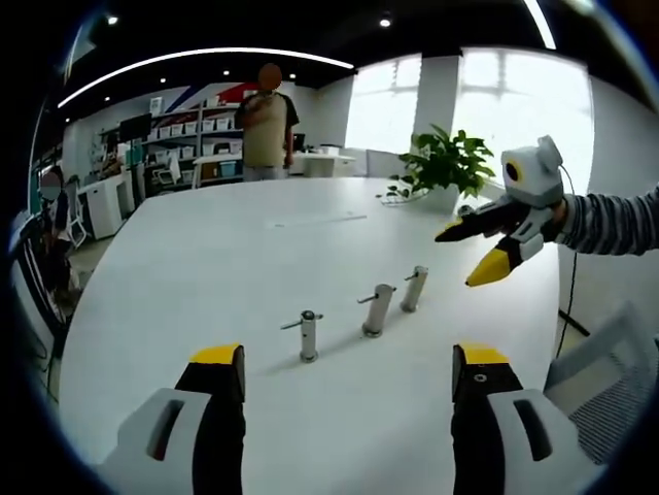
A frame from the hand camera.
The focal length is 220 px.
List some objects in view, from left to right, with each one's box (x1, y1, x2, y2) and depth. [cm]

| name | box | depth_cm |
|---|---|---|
| white desk | [60, 178, 559, 495] | 27.7 |
| white storage bin | [181, 146, 195, 159] | 342.3 |
| white storage bin | [202, 120, 215, 132] | 342.4 |
| white storage bin | [206, 95, 219, 107] | 330.1 |
| white storage bin | [216, 118, 230, 131] | 359.7 |
| white storage bin | [230, 141, 242, 155] | 399.1 |
| metal cylinder with pin | [280, 310, 323, 363] | 19.9 |
| black monitor | [293, 133, 306, 152] | 338.8 |
| metal cylinder with pin | [357, 284, 396, 338] | 23.8 |
| green potted plant | [386, 125, 494, 212] | 73.7 |
| metal cylinder with pin | [401, 265, 428, 312] | 28.5 |

